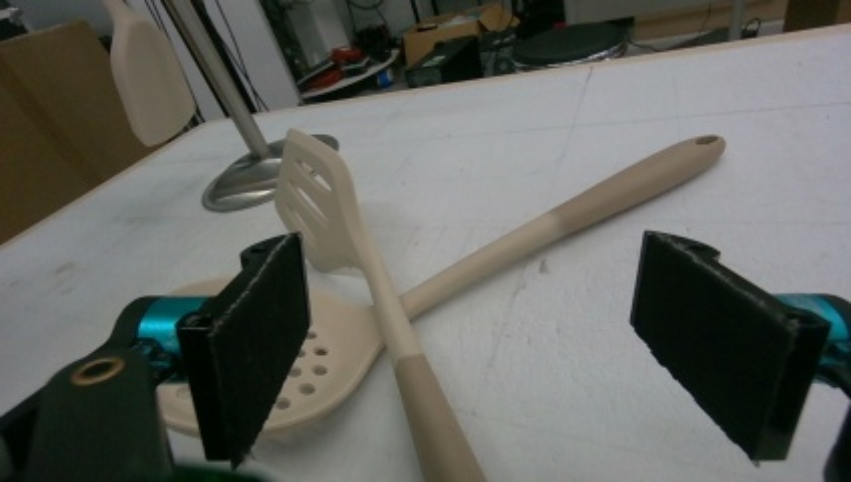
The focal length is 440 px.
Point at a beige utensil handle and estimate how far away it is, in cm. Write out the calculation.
Position in the image: (444, 452)
Edges: (412, 433), (454, 414)
Apparent span = √((454 − 412)² + (433 − 414)²) = 46 px
True span ≈ 1.6 cm
Depth = focal length × true span ÷ apparent span = 440 × 1.6 ÷ 46 = 15.3 cm
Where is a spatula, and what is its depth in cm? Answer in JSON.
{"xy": [344, 344], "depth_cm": 21.5}
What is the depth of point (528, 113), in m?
0.386
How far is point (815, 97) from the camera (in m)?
0.285
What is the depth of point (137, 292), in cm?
33.0
